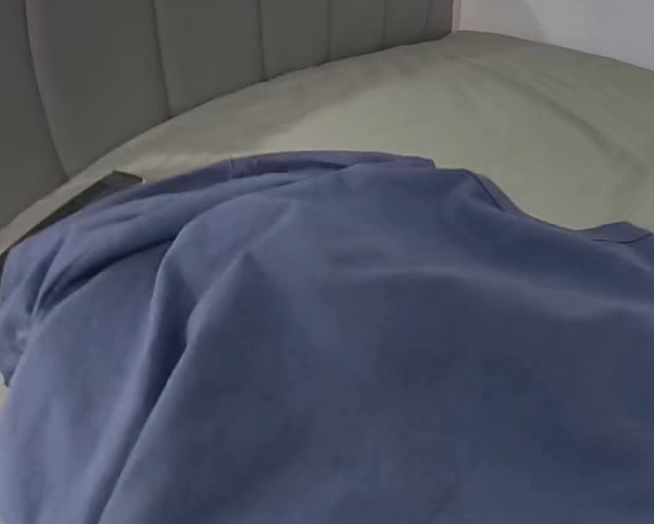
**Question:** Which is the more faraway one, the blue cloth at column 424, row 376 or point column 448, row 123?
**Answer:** point column 448, row 123

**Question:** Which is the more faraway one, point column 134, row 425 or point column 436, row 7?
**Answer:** point column 436, row 7

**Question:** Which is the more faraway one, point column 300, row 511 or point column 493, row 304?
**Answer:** point column 493, row 304

